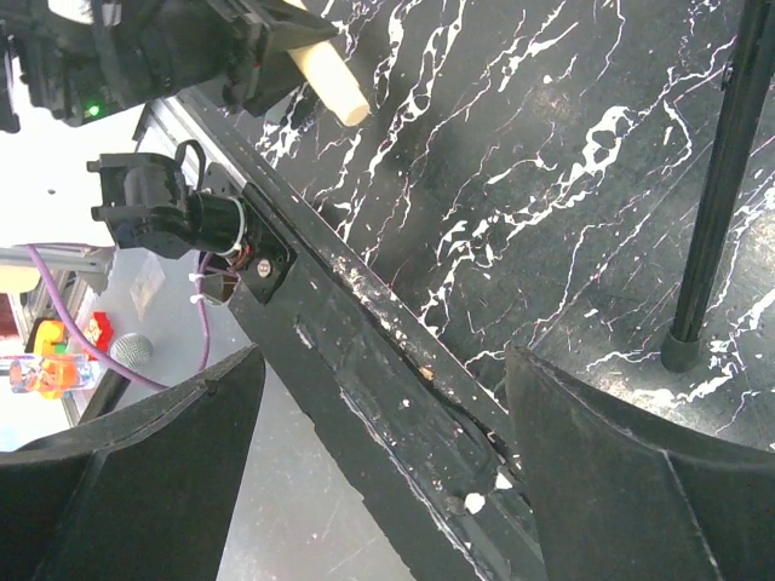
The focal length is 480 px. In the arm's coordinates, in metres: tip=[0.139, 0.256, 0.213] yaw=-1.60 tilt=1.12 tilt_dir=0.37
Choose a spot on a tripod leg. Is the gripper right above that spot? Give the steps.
Tripod leg: pixel (746, 81)
Spot straight below the gripper: (578, 353)
Gap right in the picture: about 0.096 m
Gap up in the picture: about 0.094 m
Picture right, in the arm's axes = (cos(yaw), sin(yaw)) = (cos(-1.60), sin(-1.60)) = (-0.029, -1.000)
Picture up, in the arm's axes = (-sin(yaw), cos(yaw)) = (1.000, -0.029)
Move = gap right * picture right + gap up * picture up = 0.096 * (-0.029, -1.000) + 0.094 * (1.000, -0.029) = (0.091, -0.099) m
Target = tip + move = (0.139, 0.256) + (0.091, -0.099) = (0.230, 0.157) m
Distance to move = sqrt(0.091^2 + (-0.099)^2) = 0.134 m
Lined up (within 0.02 m)? 0.134 >= 0.02, so no
